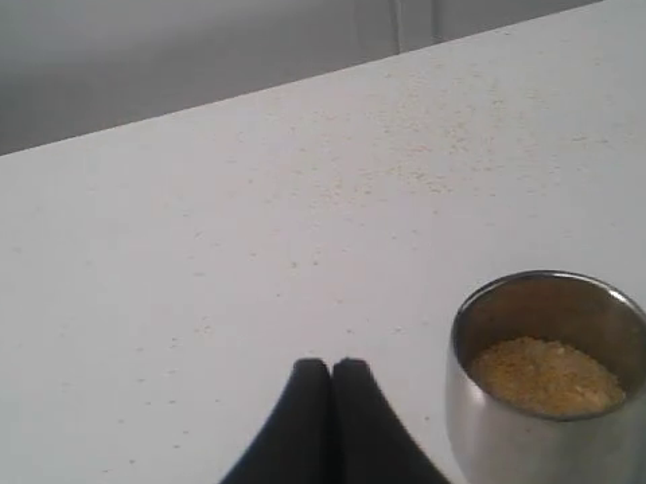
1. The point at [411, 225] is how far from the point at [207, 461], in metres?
0.188 metres
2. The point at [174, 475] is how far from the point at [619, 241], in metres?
0.266 metres
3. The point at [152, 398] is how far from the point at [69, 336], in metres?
0.082 metres
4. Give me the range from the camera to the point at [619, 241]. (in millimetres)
374 millimetres
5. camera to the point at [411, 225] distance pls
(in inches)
16.3 inches
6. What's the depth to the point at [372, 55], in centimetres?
104.4 centimetres
